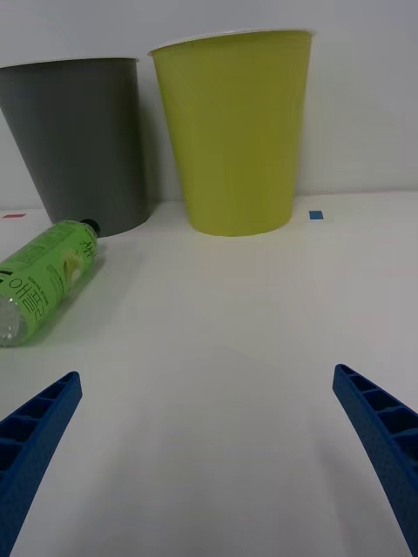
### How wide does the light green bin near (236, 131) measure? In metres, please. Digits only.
0.169

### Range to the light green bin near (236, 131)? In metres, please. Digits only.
0.394

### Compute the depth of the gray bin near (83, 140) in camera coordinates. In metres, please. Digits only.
0.439

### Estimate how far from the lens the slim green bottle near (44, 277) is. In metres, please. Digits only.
0.308

